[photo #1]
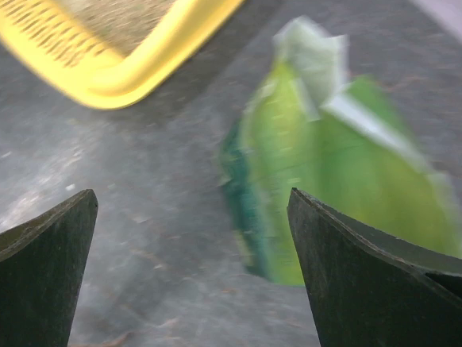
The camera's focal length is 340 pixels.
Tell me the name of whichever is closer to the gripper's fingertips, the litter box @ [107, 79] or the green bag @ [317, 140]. the green bag
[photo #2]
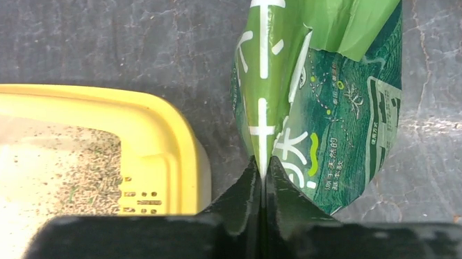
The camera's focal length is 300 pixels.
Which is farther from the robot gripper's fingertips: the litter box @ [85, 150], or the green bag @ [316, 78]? the litter box
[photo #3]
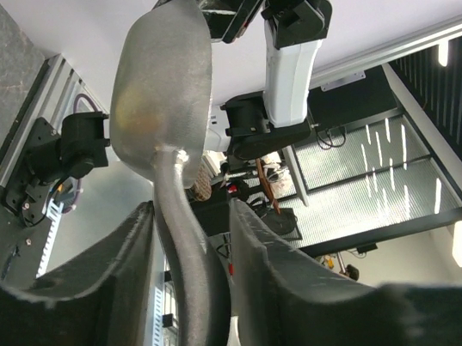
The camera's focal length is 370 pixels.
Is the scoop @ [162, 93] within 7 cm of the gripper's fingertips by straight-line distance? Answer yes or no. yes
